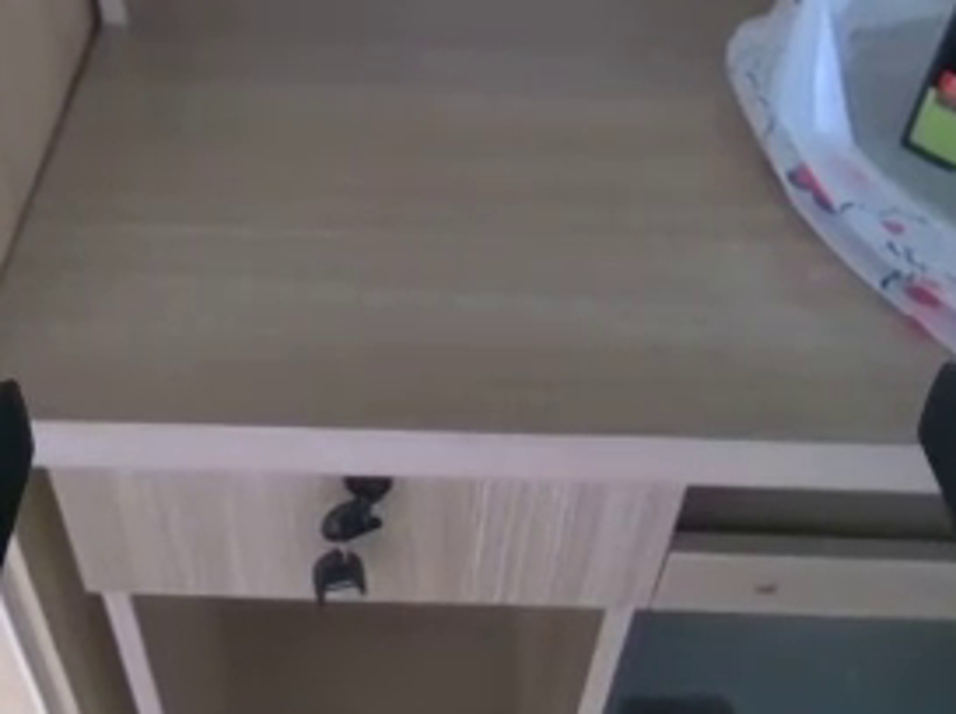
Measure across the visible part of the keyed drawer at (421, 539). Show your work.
True size ≈ 28.6 cm
Endpoints: (70, 530), (668, 546)
Size in pixels = √((668 − 70)² + (546 − 530)²) = 598 px
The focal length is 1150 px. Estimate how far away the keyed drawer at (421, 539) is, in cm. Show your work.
Distance from the camera = focal length × true size ÷ size in pixels = 1150 × 28.6 ÷ 598 = 55.0 cm
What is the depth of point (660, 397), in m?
0.488
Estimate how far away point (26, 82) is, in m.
0.554
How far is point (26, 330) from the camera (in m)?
0.510
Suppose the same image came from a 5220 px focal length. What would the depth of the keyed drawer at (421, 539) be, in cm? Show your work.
Distance from the camera = focal length × true size ÷ size in pixels = 5220 × 28.6 ÷ 598 = 249.7 cm
